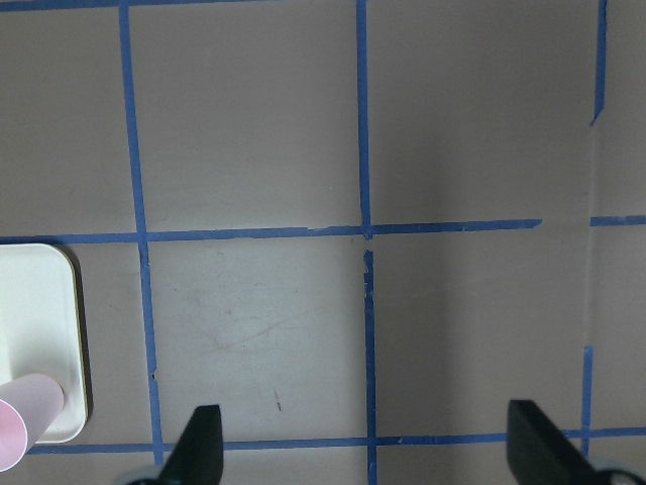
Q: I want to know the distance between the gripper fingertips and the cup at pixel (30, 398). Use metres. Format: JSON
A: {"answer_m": 0.439}
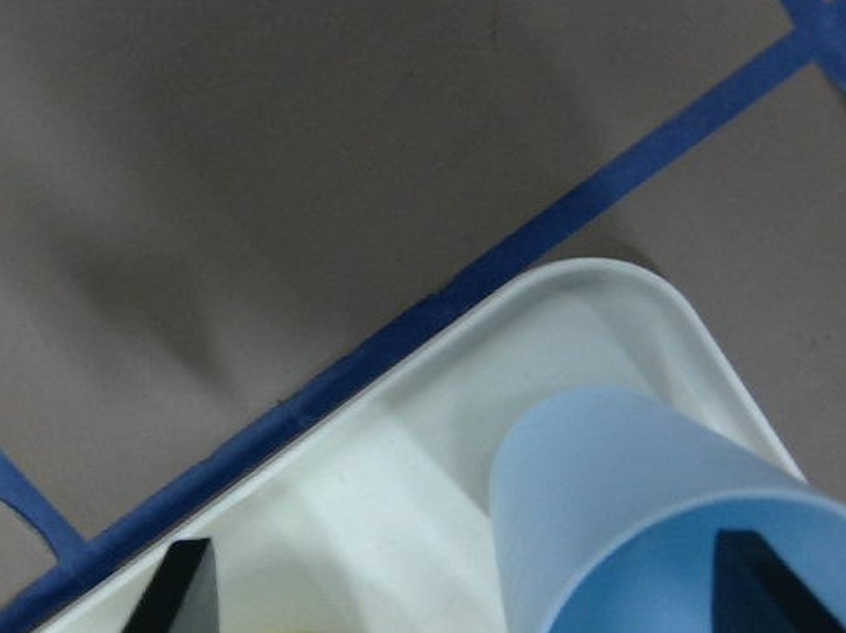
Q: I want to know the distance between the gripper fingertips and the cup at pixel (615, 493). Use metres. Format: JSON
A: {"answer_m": 0.033}
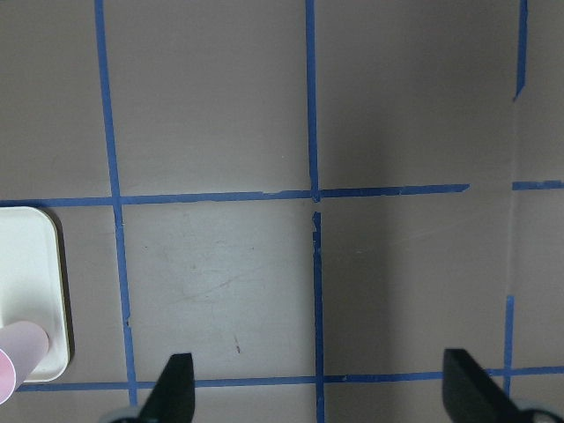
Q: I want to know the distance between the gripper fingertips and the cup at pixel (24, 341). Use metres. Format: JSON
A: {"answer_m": 0.446}
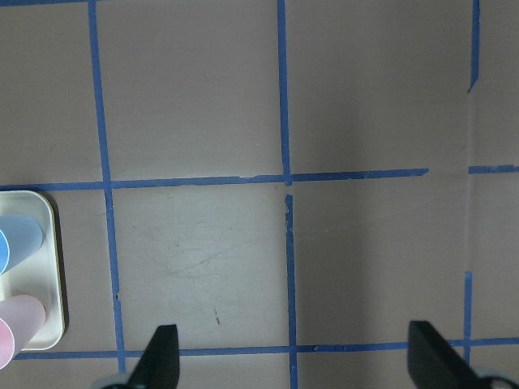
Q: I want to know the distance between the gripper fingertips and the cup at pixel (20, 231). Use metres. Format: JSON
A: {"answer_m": 0.426}
